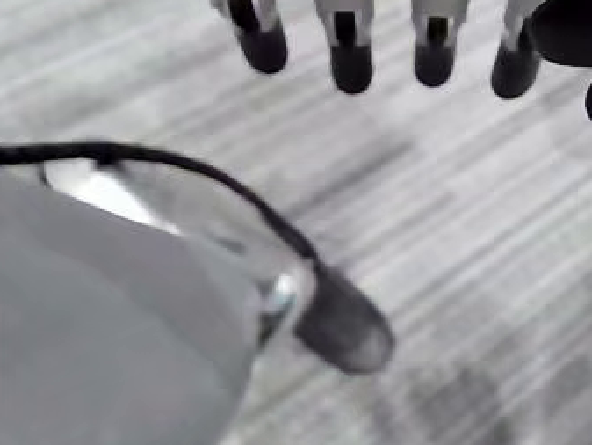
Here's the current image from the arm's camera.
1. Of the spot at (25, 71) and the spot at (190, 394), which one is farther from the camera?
spot at (25, 71)
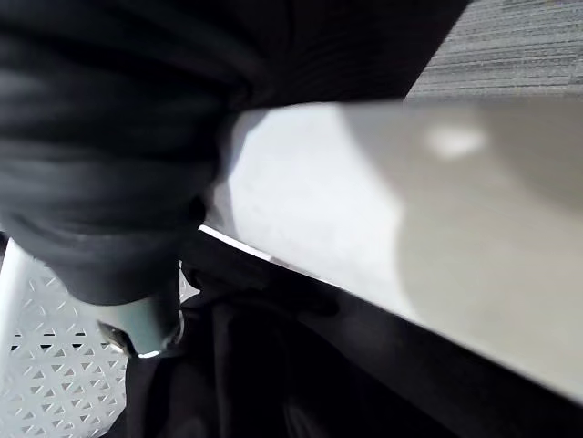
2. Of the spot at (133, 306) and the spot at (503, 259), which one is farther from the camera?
spot at (133, 306)
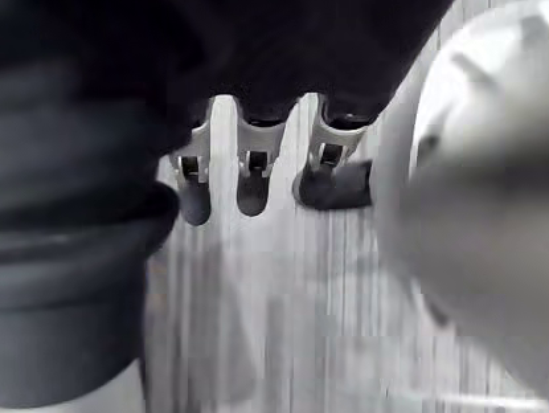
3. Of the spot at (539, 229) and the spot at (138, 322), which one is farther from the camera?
spot at (539, 229)
